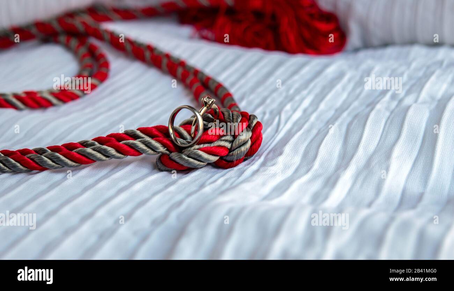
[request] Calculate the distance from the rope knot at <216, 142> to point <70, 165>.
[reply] 76 mm
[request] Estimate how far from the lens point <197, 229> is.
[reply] 305 mm
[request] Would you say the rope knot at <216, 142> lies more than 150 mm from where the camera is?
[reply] yes
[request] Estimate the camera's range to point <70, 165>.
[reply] 354 mm
